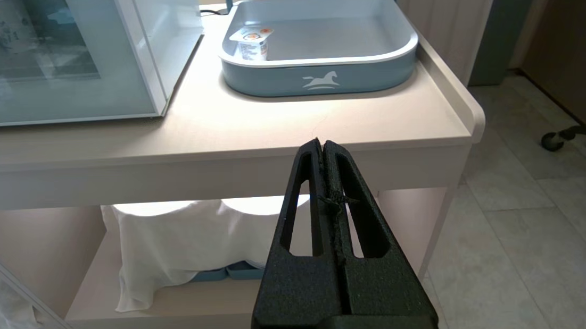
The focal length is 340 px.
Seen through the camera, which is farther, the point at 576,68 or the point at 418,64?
the point at 576,68

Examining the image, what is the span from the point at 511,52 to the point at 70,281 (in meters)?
2.48

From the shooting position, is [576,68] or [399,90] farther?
[576,68]

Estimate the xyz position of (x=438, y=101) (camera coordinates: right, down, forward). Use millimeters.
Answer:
(217, -95, 518)

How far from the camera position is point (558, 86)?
6.552 feet

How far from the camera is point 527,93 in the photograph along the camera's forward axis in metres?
2.01

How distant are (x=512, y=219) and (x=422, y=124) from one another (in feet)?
4.04

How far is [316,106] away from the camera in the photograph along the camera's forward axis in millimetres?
529

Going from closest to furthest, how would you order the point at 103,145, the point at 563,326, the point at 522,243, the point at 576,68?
the point at 103,145 → the point at 563,326 → the point at 522,243 → the point at 576,68

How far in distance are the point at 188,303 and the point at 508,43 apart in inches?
88.74

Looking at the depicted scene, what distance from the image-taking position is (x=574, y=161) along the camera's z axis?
1634 millimetres

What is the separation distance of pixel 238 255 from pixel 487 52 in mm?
2058

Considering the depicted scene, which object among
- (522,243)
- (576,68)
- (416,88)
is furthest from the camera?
(576,68)

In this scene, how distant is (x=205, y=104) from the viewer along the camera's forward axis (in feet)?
1.81

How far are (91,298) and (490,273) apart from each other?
1307 millimetres

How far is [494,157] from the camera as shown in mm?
1664

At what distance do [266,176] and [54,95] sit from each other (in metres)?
0.32

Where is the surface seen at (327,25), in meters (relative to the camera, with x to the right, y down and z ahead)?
(0.075, -0.309, 0.774)

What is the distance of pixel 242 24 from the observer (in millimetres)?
774

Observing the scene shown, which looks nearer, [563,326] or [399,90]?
[399,90]

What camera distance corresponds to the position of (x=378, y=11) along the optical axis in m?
0.78

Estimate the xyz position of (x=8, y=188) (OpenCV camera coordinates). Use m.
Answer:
(-0.420, 0.035, 0.503)

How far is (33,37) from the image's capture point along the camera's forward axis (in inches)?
17.01
